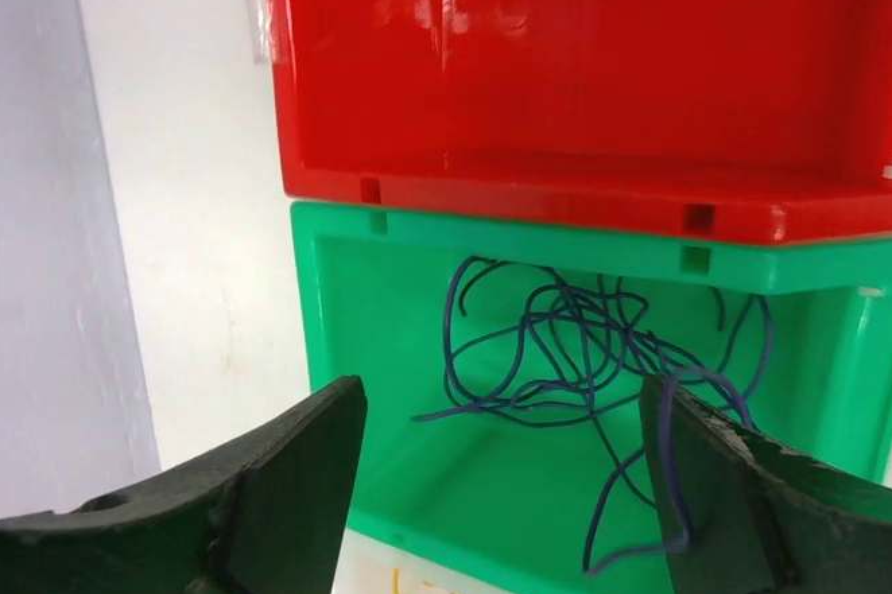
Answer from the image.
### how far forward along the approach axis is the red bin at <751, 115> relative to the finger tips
Approximately 8.3 centimetres.

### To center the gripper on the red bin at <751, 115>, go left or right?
Right.

